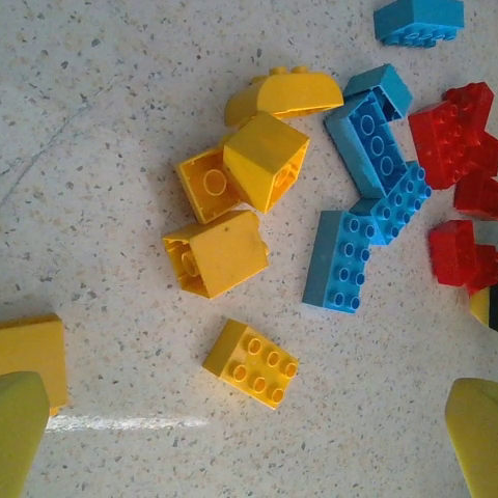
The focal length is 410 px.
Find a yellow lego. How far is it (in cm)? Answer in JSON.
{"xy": [243, 358], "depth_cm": 22.1}
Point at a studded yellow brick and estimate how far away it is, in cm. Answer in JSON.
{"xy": [213, 196], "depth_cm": 20.4}
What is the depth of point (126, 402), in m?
0.205
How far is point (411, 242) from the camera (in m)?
0.330
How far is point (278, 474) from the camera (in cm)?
26.5
